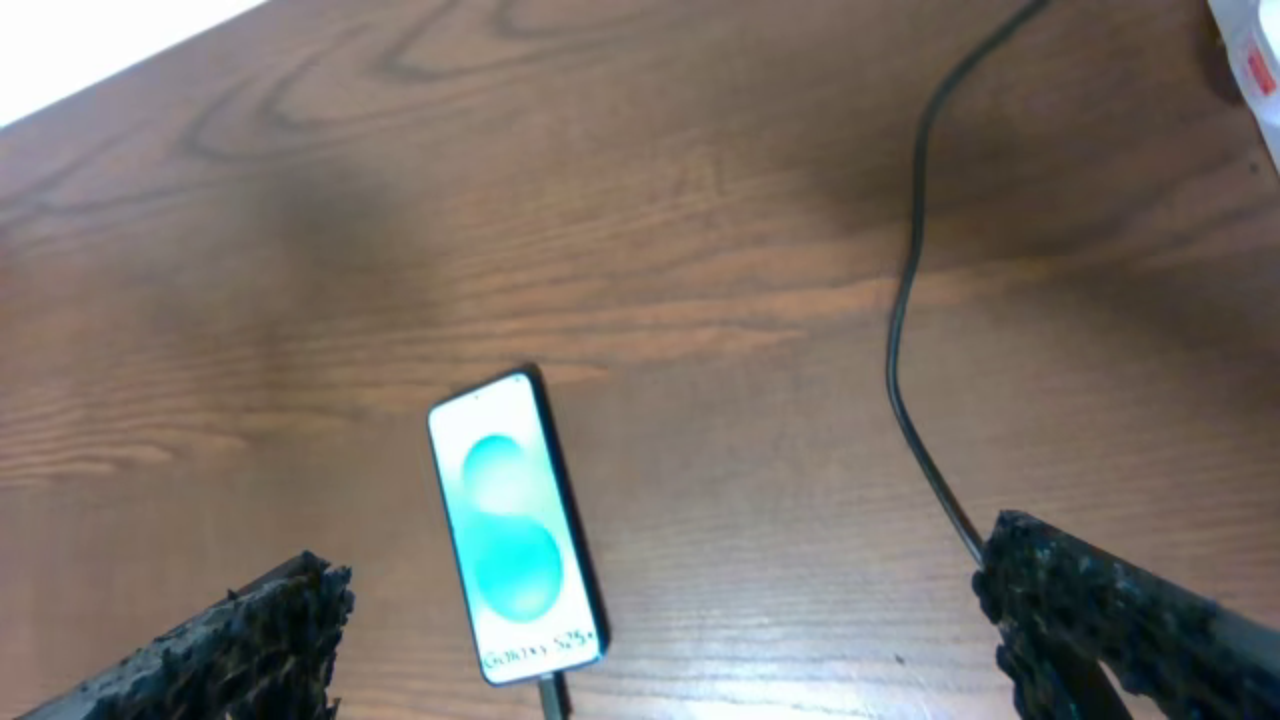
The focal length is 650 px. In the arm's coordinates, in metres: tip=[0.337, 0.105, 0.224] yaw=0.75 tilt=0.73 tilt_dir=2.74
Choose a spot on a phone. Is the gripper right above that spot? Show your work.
Phone: pixel (523, 559)
Where the gripper would land: (801, 533)
Gap right in the picture ≈ -0.145 m
Gap up in the picture ≈ -0.016 m
Picture right, in the arm's axes = (cos(yaw), sin(yaw)) = (cos(0.75), sin(0.75)) = (0.732, 0.682)
Picture up, in the arm's axes = (-sin(yaw), cos(yaw)) = (-0.682, 0.732)
Move = gap right · picture right + gap up · picture up = -0.145 · (0.732, 0.682) + (-0.016) · (-0.682, 0.732) = (-0.095, -0.111) m
New position = tip + move = (0.337, 0.105) + (-0.095, -0.111) = (0.242, -0.006) m
Distance to move = √((-0.095)² + (-0.111)²) = 0.146 m
Lined up (within 0.02 m)? 0.146 ≥ 0.02, so no
